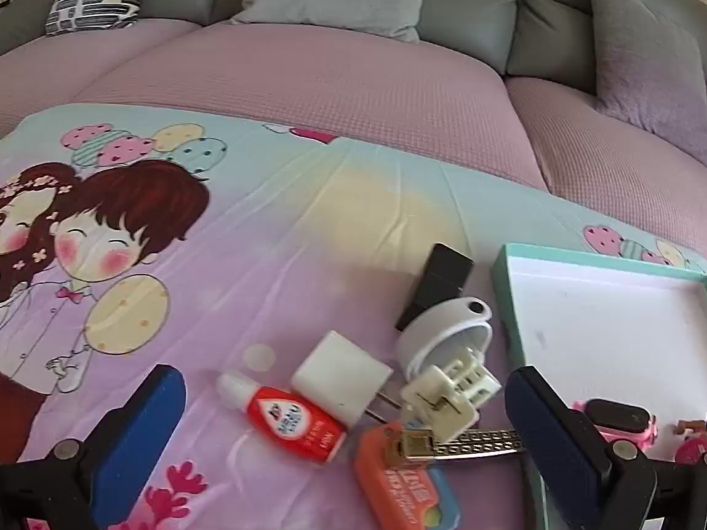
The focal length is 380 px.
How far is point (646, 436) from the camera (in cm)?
14.4
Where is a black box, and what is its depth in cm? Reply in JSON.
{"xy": [433, 284], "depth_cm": 22.6}
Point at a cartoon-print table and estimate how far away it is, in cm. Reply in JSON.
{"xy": [283, 220], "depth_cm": 29.5}
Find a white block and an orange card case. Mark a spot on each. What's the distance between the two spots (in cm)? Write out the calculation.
White block: pixel (342, 383), depth ≈ 19.3 cm
Orange card case: pixel (402, 493), depth ≈ 15.9 cm
Gap in the image plane ≈ 5.8 cm
Depth gap = 19.3 - 15.9 = 3.4 cm
Straight-line distance = √(gap in the image plane² + depth gap²) = √(5.8² + 3.4²) = 6.7 cm
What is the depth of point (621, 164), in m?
0.465
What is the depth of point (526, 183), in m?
0.431
